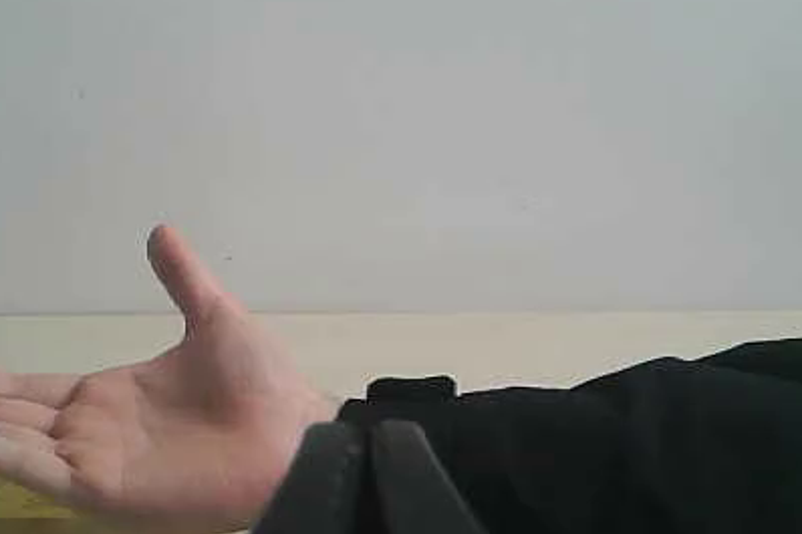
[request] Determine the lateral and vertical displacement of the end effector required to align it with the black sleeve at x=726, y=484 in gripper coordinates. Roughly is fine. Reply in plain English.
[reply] Aligning the claw with the black sleeve at x=726, y=484 in the tool frame takes 4 inches to the right and 4 inches down.
